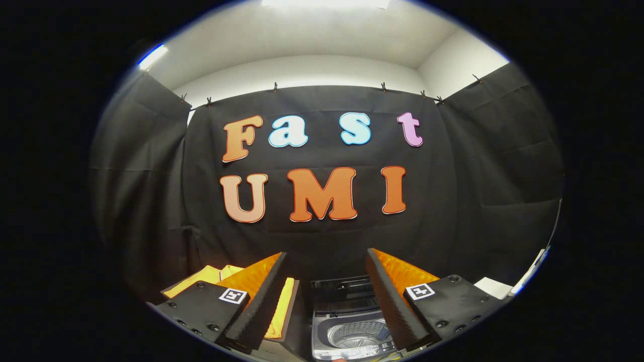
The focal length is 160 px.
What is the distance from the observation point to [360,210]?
0.896 m

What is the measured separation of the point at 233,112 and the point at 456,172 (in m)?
1.766

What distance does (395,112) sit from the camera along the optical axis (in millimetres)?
993

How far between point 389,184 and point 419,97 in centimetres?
100.6

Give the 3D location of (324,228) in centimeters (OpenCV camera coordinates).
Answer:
(-1.0, 27.9, 87.2)

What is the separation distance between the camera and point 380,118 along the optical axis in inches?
38.21

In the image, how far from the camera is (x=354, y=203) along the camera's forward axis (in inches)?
35.19

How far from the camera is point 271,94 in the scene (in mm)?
924

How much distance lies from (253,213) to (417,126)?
1.298 m

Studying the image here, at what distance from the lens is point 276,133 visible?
0.897 m

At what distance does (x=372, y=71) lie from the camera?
109.0 cm

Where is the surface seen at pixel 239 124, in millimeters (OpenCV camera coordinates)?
(-567, -444, 878)

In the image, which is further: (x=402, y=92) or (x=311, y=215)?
(x=402, y=92)

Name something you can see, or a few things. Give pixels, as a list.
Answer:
- small grey washing machine [347,329]
- yellow garment [217,276]

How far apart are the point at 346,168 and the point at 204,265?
1.225m

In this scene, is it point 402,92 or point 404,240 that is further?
point 402,92

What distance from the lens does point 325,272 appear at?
2.785 feet
